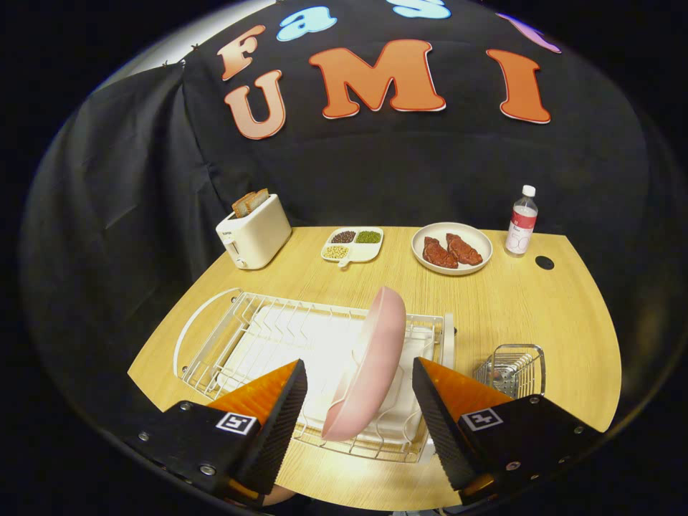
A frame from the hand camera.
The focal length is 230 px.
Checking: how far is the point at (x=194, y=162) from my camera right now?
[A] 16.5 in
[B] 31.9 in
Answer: B
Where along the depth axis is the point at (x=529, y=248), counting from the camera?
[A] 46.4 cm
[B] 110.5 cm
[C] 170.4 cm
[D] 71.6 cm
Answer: A
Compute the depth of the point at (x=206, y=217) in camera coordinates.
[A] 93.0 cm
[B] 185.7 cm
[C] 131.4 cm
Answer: A
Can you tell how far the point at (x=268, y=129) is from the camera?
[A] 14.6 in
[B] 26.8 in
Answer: B
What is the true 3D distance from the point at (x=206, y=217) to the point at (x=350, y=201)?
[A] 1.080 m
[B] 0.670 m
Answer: B
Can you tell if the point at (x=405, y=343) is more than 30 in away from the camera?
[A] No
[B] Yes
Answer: A
